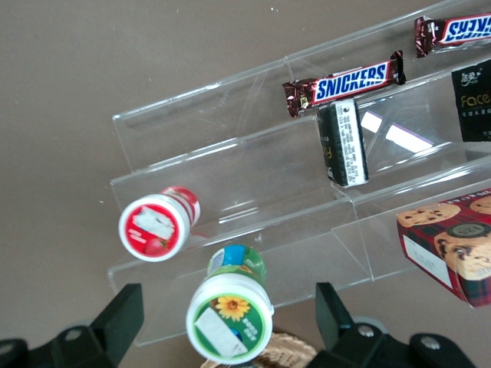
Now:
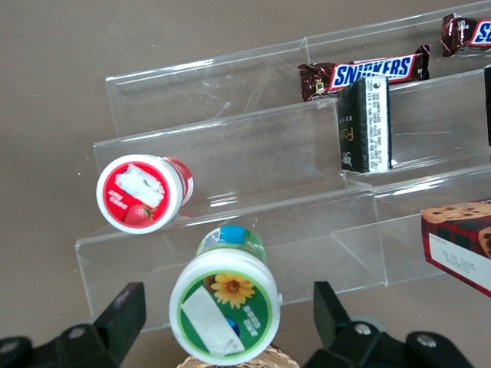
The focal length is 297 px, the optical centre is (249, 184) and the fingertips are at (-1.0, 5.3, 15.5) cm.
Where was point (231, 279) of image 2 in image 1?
[230, 299]
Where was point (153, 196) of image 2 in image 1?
[165, 230]
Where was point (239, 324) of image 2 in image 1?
[241, 333]
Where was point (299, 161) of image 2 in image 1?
[290, 175]
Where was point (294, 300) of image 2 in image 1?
[295, 300]
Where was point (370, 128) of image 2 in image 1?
[345, 147]
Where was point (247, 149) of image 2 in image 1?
[243, 171]
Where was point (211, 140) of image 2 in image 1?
[210, 166]
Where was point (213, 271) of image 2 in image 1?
[216, 294]
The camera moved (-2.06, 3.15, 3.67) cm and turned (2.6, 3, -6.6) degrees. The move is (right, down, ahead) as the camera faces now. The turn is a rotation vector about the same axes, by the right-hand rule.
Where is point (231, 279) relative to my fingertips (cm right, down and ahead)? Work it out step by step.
In image 1: (230, 299)
Lens distortion: small
Corrected for the turn = (230, 299) rotated by (-2.6, -3, 6.6) degrees = (200, 312)
Parallax in y = 312 − 279 = 33 px
Pixels from centre = 312 − 184 = 128 px
Depth = (focal length × move down − pixels from centre × move ahead) ÷ parallax = (297 × 3.15 − 128 × 3.67) ÷ 33 = (935.55 − 469.76) ÷ 33 = 465.79 ÷ 33 = 14.1 cm
Right of the camera = (x − centre x) × depth ÷ focal length = (231 − 249) × 14.1 ÷ 297 = -0.9 cm
Down from the camera = (y − centre y) × depth ÷ focal length = (279 − 184) × 14.1 ÷ 297 = 4.5 cm
From the fingertips = (right, down, depth) − fingertips = (-0.9, 4.5, 14.1) − (-1.0, 5.3, 15.5) = (0.1, -0.8, -1.4) cm
Between the fingers? yes
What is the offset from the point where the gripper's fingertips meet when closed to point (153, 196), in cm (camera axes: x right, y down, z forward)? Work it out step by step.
In image 1: (165, 230)
Lens distortion: small
Corrected for the turn = (165, 230) rotated by (-2.6, -3, 6.6) degrees = (142, 234)
Parallax in y = 234 − 196 = 38 px
Pixels from centre = 234 − 184 = 50 px
Depth = (focal length × move down − pixels from centre × move ahead) ÷ parallax = (297 × 3.15 − 50 × 3.67) ÷ 38 = (935.55 − 183.5) ÷ 38 = 752.05 ÷ 38 = 19.8 cm
Right of the camera = (x − centre x) × depth ÷ focal length = (153 − 249) × 19.8 ÷ 297 = -6.4 cm
Down from the camera = (y − centre y) × depth ÷ focal length = (196 − 184) × 19.8 ÷ 297 = 0.8 cm
From the fingertips = (right, down, depth) − fingertips = (-6.4, 0.8, 19.8) − (-1.0, 5.3, 15.5) = (-5.4, -4.5, 4.3) cm
Between the fingers? no
